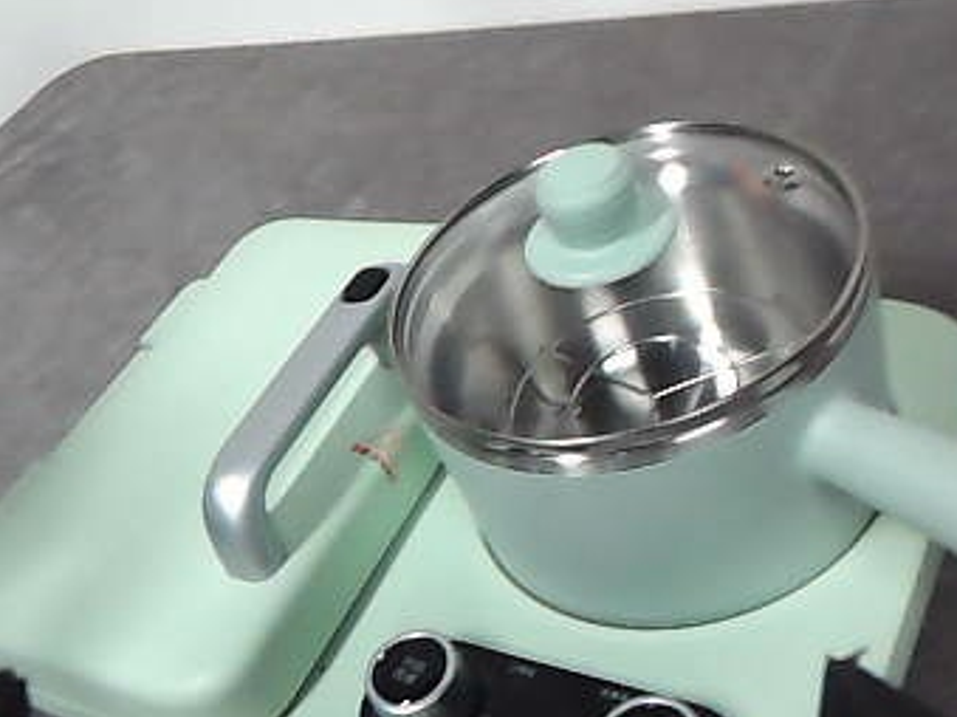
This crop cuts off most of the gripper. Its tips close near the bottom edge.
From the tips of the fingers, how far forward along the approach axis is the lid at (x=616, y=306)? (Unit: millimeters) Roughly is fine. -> Approx. 276mm
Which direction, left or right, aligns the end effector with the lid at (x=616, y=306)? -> Right
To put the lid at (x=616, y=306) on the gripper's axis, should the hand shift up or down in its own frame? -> Down
